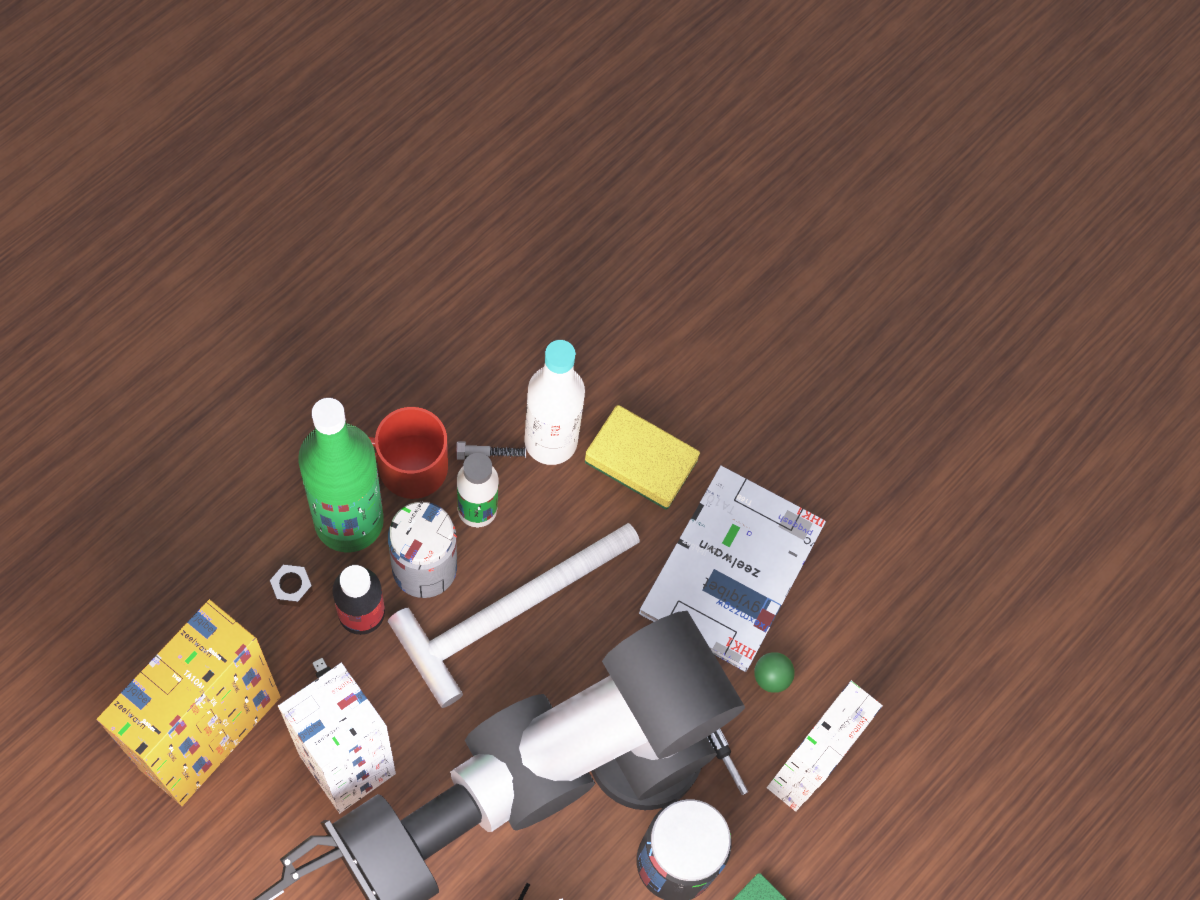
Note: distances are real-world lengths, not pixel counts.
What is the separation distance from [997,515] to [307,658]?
780 millimetres

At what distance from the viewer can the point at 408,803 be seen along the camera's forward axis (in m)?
1.842

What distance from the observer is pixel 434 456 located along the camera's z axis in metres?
1.982

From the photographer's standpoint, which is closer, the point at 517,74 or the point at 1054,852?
the point at 1054,852

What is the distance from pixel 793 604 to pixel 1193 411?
536mm

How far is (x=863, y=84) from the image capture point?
220.6 centimetres

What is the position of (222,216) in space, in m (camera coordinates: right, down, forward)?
(-0.441, -0.273, 2.080)

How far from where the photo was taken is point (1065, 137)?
2.197 m

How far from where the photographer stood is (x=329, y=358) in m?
2.022

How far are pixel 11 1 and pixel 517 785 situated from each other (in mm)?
1173

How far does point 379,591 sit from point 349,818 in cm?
26.0

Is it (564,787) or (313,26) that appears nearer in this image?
(564,787)

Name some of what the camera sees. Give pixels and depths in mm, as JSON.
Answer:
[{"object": "jar", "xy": [683, 850], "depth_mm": 1701}]

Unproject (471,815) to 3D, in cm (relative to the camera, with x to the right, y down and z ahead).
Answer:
(-12.3, 34.9, 170.2)

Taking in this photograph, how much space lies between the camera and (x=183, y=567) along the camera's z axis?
75.59 inches

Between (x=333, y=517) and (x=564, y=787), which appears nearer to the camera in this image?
(x=564, y=787)

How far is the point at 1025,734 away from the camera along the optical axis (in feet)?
6.276

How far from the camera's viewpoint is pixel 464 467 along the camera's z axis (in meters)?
1.846
